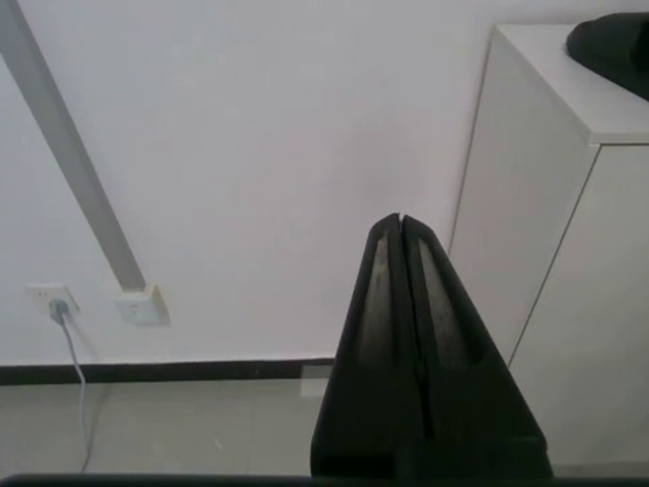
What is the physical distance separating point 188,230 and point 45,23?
0.360 meters

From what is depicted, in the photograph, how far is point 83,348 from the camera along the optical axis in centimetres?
107.6

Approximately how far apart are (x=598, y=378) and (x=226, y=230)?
65.1 centimetres

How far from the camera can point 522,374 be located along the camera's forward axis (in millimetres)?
577

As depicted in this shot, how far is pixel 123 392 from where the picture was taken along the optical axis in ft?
3.711

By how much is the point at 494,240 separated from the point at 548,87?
0.757 feet

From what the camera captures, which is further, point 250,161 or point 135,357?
point 135,357

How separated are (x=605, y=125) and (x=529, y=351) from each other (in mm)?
302

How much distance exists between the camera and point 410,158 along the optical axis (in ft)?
2.356

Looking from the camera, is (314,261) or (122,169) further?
(314,261)

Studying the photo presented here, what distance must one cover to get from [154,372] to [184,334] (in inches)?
6.56

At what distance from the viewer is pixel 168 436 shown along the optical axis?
1.052 meters

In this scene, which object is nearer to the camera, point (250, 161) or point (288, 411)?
point (250, 161)

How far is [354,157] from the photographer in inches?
28.33

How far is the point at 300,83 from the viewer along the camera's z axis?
64.7cm

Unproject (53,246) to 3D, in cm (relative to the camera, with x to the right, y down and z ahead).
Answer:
(-50.0, 0.7, 86.7)

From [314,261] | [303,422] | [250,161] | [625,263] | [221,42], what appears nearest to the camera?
[625,263]

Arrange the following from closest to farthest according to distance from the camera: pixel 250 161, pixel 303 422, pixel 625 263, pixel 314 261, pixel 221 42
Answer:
1. pixel 625 263
2. pixel 221 42
3. pixel 250 161
4. pixel 314 261
5. pixel 303 422

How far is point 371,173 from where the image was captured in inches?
29.05

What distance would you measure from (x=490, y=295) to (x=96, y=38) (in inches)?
25.40

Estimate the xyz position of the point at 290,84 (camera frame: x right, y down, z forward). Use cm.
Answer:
(-4.9, -22.9, 64.9)

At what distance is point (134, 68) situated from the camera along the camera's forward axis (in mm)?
644

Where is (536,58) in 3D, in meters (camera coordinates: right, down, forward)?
(0.235, -0.206, 0.476)
